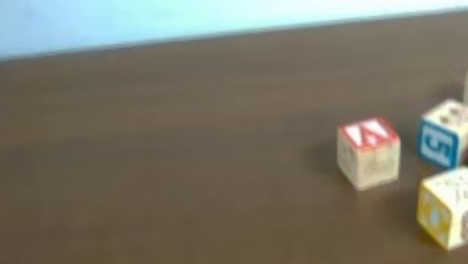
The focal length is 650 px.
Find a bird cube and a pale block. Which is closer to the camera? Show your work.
Bird cube: pixel (459, 201), depth ≈ 34.9 cm
Pale block: pixel (365, 137), depth ≈ 40.5 cm
Compare the depths: 34.9 < 40.5
Closer to the camera: bird cube
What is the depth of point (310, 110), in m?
0.50
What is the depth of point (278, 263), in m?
0.36
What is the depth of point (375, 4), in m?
0.62
